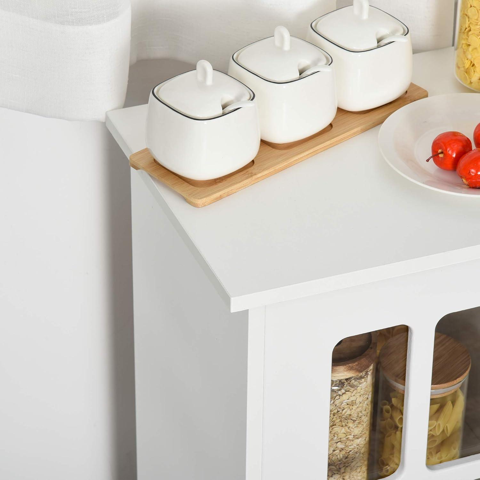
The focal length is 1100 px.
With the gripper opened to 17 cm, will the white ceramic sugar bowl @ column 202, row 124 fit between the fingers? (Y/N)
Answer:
Y.
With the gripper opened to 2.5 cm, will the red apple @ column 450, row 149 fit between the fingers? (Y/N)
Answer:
N.
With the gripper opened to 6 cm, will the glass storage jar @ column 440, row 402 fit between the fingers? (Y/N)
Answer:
N.
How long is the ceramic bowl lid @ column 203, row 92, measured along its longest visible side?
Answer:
9.1 cm.
